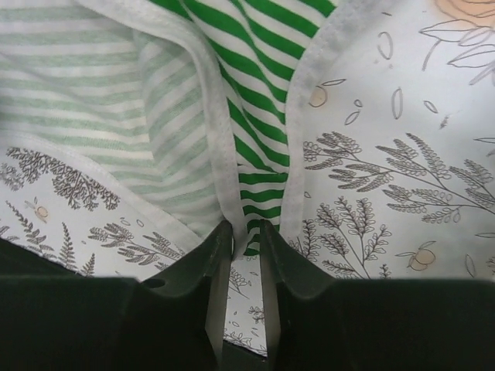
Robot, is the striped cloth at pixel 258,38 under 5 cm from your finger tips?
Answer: No.
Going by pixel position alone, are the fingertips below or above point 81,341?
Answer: Above.
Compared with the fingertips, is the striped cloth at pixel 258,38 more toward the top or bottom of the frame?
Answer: Top.
